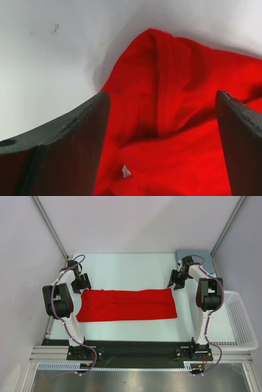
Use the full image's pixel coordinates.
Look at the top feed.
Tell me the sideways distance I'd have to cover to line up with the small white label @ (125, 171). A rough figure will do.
0.03 m left.
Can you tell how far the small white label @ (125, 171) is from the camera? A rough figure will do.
Approx. 0.22 m.
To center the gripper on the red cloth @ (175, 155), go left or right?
Right.
